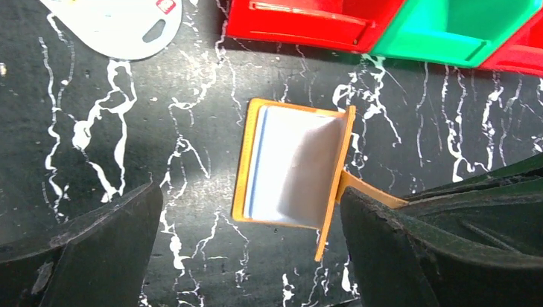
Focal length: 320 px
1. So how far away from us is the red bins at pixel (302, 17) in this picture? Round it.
About 23 cm from the camera.
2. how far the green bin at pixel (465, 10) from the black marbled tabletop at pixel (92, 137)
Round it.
Close to 35 cm.
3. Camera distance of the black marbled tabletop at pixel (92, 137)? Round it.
Its depth is about 23 cm.
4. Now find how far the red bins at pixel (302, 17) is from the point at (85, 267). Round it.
21 cm
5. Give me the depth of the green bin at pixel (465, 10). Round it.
The green bin at pixel (465, 10) sits about 31 cm away.
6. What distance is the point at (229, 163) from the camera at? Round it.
It's 27 cm away.
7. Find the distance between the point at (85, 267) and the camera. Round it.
8 cm.
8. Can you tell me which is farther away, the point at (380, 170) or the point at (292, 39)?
The farther one is the point at (380, 170).
